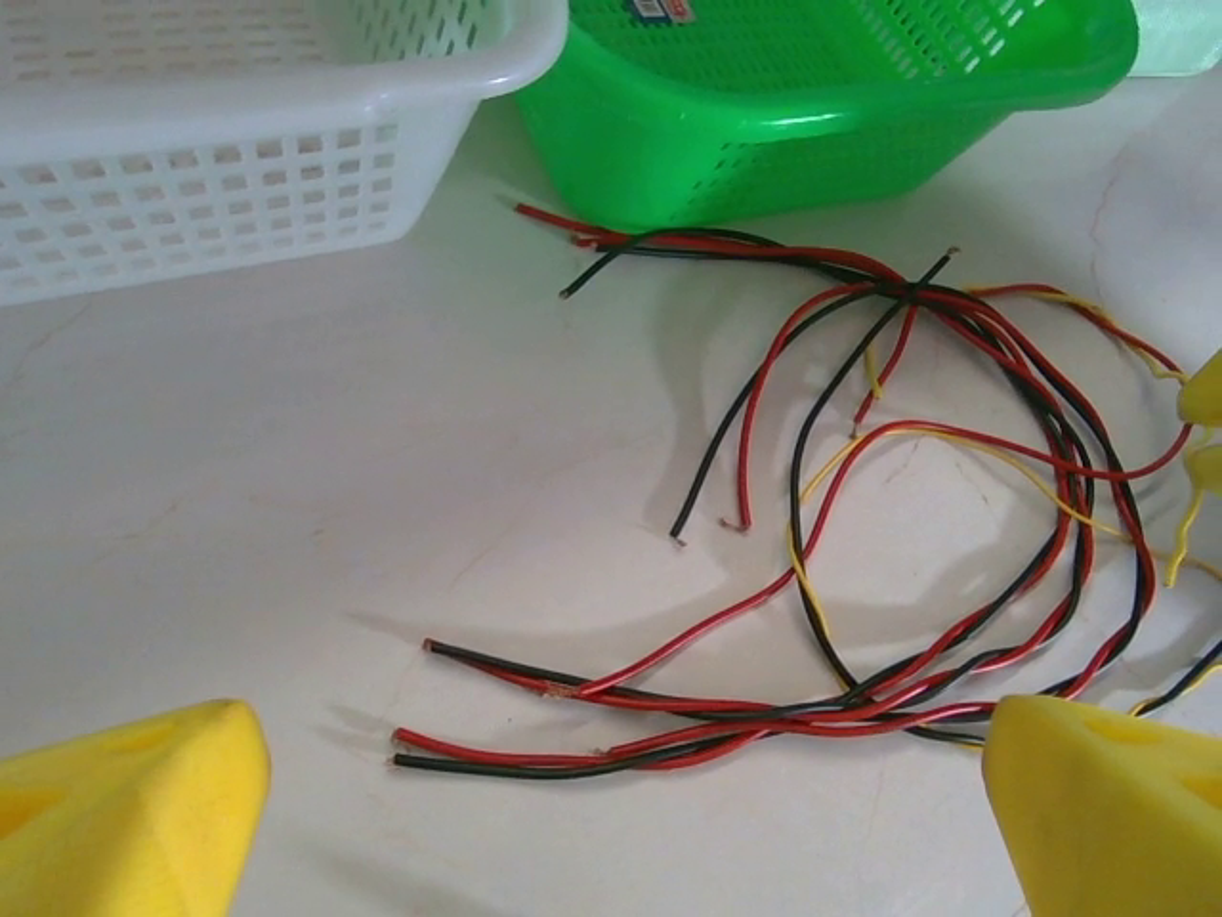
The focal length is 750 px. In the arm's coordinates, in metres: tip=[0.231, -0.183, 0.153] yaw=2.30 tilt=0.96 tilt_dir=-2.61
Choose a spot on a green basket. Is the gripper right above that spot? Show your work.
Green basket: pixel (802, 115)
Spot straight below the gripper: (496, 800)
Error right in the image ≈ 0.069 m
Error up in the image ≈ 0.184 m
Image right, in the arm's axes = (cos(yaw), sin(yaw)) = (cos(2.30), sin(2.30)) = (-0.666, 0.746)
Image up, in the arm's axes = (-sin(yaw), cos(yaw)) = (-0.746, -0.666)
Move = error right × image right + error up × image up = 0.069 × (-0.666, 0.746) + 0.184 × (-0.746, -0.666) = (-0.183, -0.071) m
Goal = tip + move = (0.231, -0.183) + (-0.183, -0.071) = (0.048, -0.254) m
Length of the move = √((-0.183)² + (-0.071)²) = 0.196 m
Lined up (within 0.02 m)? 0.196 ≥ 0.02, so no
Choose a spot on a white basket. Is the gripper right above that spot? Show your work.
White basket: pixel (210, 172)
Spot straight below the gripper: (496, 800)
Error right in the image ≈ -0.091 m
Error up in the image ≈ 0.141 m
Image right, in the arm's axes = (cos(yaw), sin(yaw)) = (cos(2.30), sin(2.30)) = (-0.666, 0.746)
Image up, in the arm's axes = (-sin(yaw), cos(yaw)) = (-0.746, -0.666)
Move = error right × image right + error up × image up = -0.091 × (-0.666, 0.746) + 0.141 × (-0.746, -0.666) = (-0.045, -0.162) m
Goal = tip + move = (0.231, -0.183) + (-0.045, -0.162) = (0.186, -0.345) m
Length of the move = √((-0.045)² + (-0.162)²) = 0.168 m
Lined up (within 0.02 m)? 0.168 ≥ 0.02, so no
